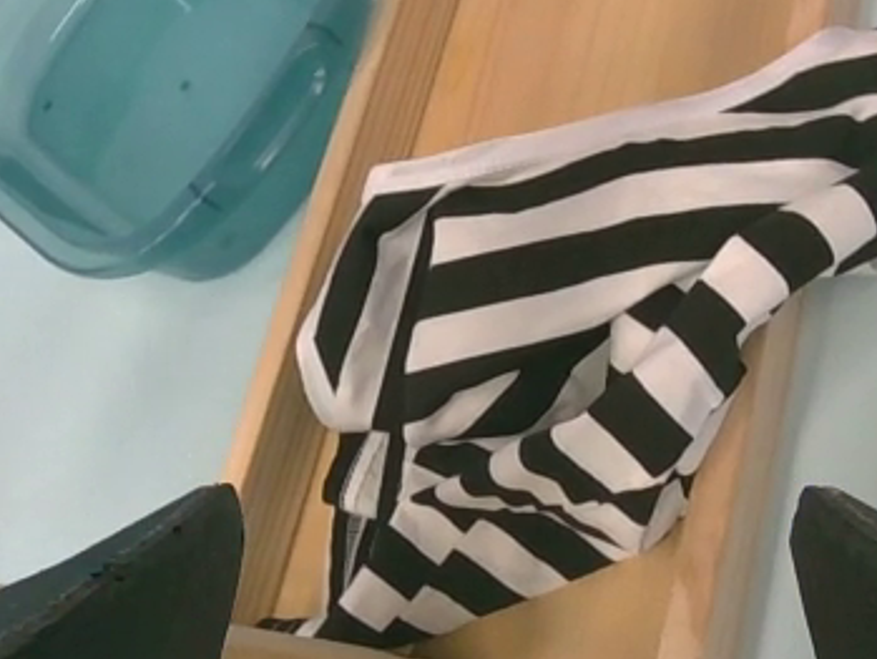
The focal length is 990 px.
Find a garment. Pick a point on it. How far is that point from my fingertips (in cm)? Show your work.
Where the fingertips would meet: at (515, 494), depth ≈ 14.9 cm
Garment: at (531, 320), depth ≈ 36.1 cm
Ahead = object depth − fingertip depth = 36.1 − 14.9 = 21.2 cm
Right of the fingertips ≈ 0.4 cm
Down from the fingertips ≈ -4.0 cm
Distance = √(ahead² + right² + down²) = √(21.2² + 0.4² + (-4.0)²) = 21.6 cm
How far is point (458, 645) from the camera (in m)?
0.42
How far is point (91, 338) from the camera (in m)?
0.60
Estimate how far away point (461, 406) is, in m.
0.38
